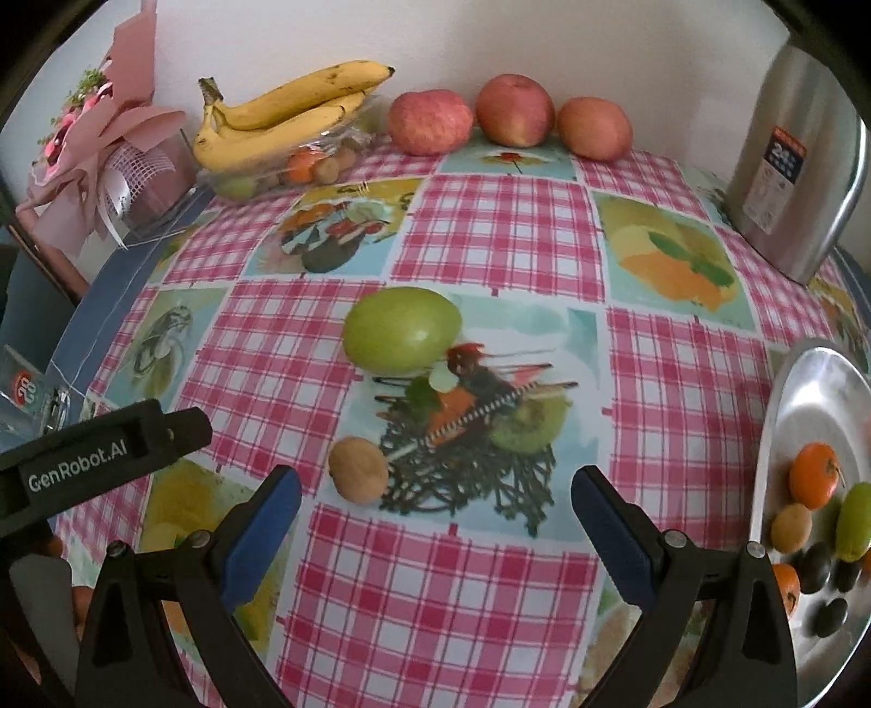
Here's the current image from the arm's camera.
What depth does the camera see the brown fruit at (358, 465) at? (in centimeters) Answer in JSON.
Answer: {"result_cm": 11.9}
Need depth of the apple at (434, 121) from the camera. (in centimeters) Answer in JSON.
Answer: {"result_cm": 22.5}
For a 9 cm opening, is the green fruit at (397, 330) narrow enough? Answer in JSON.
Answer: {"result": true}
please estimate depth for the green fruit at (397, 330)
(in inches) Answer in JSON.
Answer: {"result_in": 5.3}
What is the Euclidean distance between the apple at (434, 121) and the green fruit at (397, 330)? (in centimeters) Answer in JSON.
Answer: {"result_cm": 21.8}
